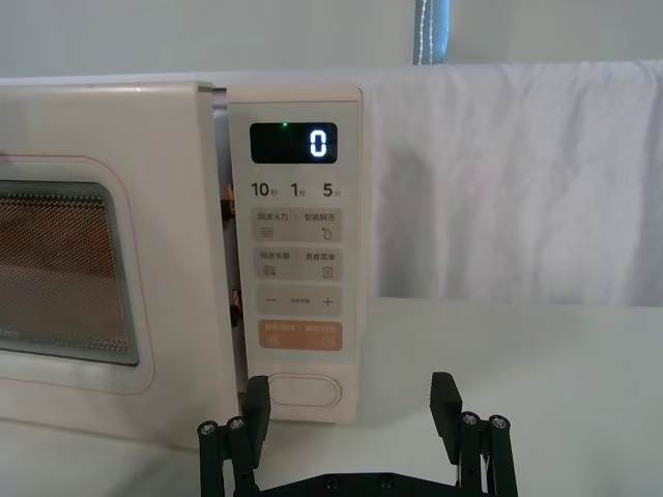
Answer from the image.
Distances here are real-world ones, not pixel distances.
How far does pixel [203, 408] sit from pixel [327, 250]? roughly 119 millimetres
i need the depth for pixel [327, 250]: Approximately 266 millimetres.
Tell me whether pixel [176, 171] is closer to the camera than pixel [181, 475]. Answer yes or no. Yes
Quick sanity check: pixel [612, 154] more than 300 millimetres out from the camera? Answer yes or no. Yes
